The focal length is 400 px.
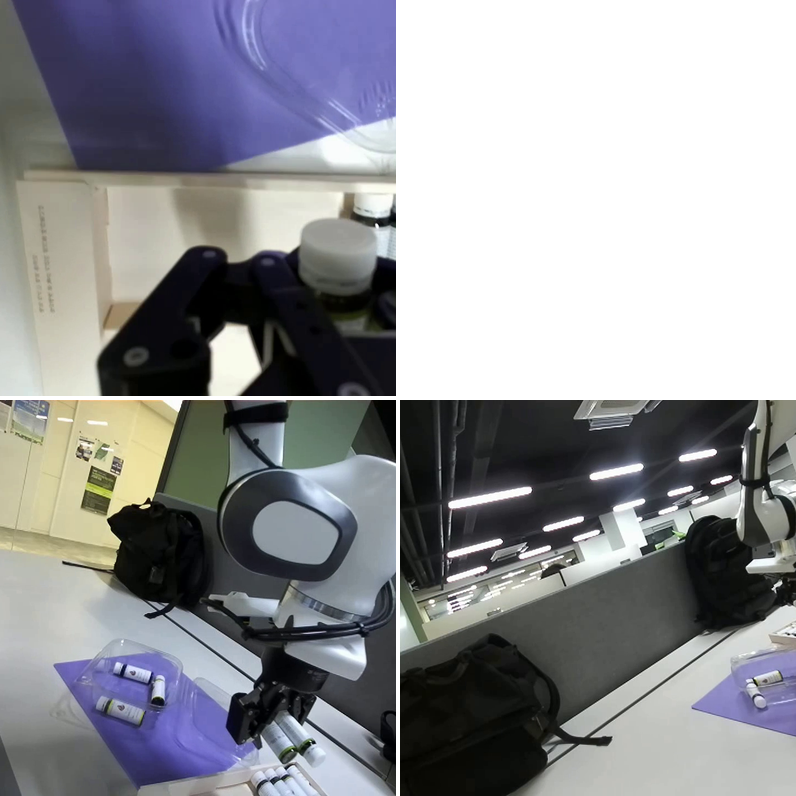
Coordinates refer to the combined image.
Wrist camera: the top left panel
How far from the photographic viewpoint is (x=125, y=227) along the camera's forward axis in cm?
24.9

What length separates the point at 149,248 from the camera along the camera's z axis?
0.253 metres

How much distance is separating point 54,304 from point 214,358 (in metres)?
0.160

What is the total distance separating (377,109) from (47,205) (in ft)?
0.625

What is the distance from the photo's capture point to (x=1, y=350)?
279mm

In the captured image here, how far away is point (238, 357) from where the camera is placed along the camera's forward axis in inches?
4.53

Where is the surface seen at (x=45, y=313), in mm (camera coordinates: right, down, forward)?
(-83, 64, 237)

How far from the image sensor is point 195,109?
232 mm

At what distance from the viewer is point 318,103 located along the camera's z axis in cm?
22.8

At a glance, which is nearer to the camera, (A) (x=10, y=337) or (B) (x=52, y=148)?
(B) (x=52, y=148)

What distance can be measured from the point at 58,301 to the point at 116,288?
0.036 metres

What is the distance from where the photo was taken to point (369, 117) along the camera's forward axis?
22.9 cm

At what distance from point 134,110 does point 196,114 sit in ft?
0.114

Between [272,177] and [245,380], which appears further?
[272,177]

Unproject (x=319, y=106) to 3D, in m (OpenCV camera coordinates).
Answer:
(0.071, -0.054, 0.229)

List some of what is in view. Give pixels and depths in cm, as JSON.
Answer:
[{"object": "light-wood tray", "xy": [57, 264], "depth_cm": 22.9}]

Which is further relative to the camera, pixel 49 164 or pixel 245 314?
pixel 49 164

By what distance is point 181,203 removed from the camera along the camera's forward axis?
9.60 inches
